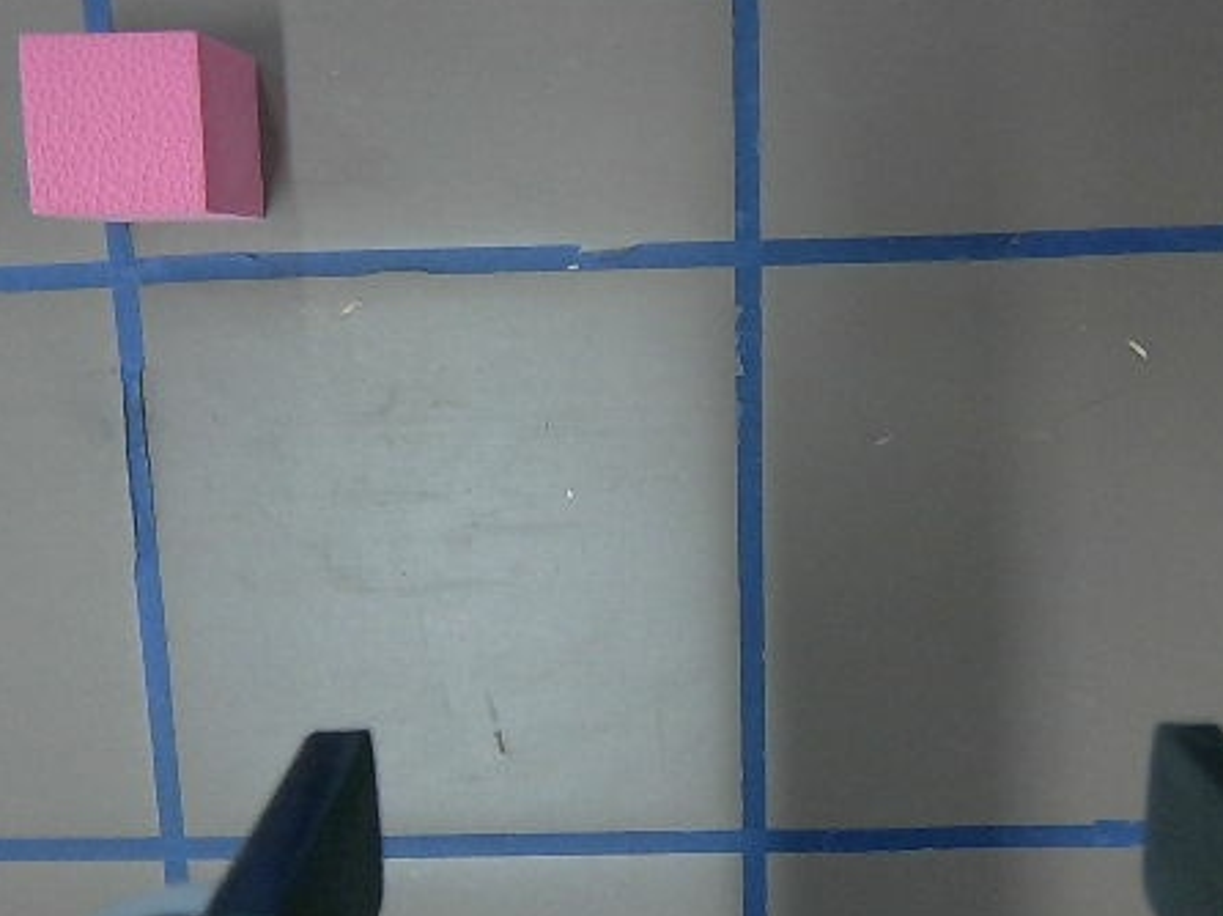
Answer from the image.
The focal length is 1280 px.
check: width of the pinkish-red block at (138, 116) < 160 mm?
yep
